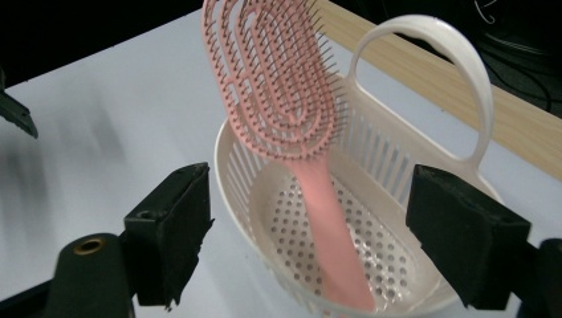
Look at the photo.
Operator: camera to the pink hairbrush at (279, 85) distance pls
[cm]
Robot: 16.6
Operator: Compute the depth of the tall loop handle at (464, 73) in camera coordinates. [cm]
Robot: 11.9
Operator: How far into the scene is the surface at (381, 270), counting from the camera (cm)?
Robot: 21.0
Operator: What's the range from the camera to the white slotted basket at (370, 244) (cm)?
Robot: 22.4
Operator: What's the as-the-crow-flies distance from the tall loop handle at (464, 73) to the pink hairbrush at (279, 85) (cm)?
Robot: 9.1
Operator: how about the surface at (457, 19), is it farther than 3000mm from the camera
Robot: no
